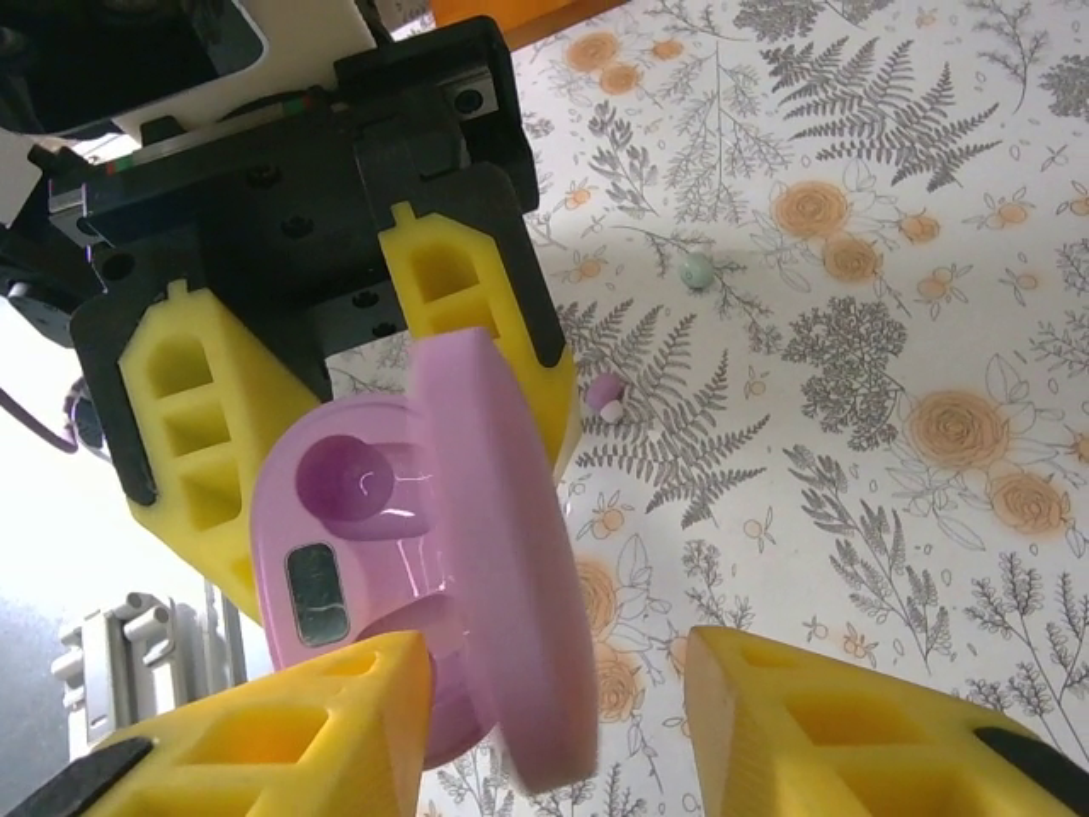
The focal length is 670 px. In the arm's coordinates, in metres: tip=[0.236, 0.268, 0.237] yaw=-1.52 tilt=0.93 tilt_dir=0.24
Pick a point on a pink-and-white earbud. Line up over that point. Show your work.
Pink-and-white earbud: pixel (606, 399)
Where the gripper would land: (557, 661)
Gap right in the picture ≈ -0.022 m, after correcting for the viewing angle (in raw pixels, the point is right of the landing spot)
Gap up in the picture ≈ 0.154 m
Picture right, in the arm's axes = (cos(yaw), sin(yaw)) = (cos(-1.52), sin(-1.52)) = (0.051, -0.999)
Picture up, in the arm's axes = (-sin(yaw), cos(yaw)) = (0.999, 0.051)
Move = gap right * picture right + gap up * picture up = -0.022 * (0.051, -0.999) + 0.154 * (0.999, 0.051) = (0.153, 0.030) m
New position = tip + move = (0.236, 0.268) + (0.153, 0.030) = (0.389, 0.298) m
Length of the move = sqrt(0.153^2 + 0.030^2) = 0.156 m
Lined up before the move (within 0.02 m)? 0.156 >= 0.02, so no
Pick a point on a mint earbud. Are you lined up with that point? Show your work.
Mint earbud: pixel (695, 271)
Where the gripper would land: (557, 661)
Gap right in the picture ≈ 0.032 m
Gap up in the picture ≈ 0.226 m
Picture right, in the arm's axes = (cos(yaw), sin(yaw)) = (cos(-1.52), sin(-1.52)) = (0.051, -0.999)
Picture up, in the arm's axes = (-sin(yaw), cos(yaw)) = (0.999, 0.051)
Move = gap right * picture right + gap up * picture up = 0.032 * (0.051, -0.999) + 0.226 * (0.999, 0.051) = (0.227, -0.020) m
New position = tip + move = (0.236, 0.268) + (0.227, -0.020) = (0.463, 0.248) m
Length of the move = sqrt(0.227^2 + (-0.020)^2) = 0.228 m
Lined up (within 0.02 m)? 0.228 >= 0.02, so no
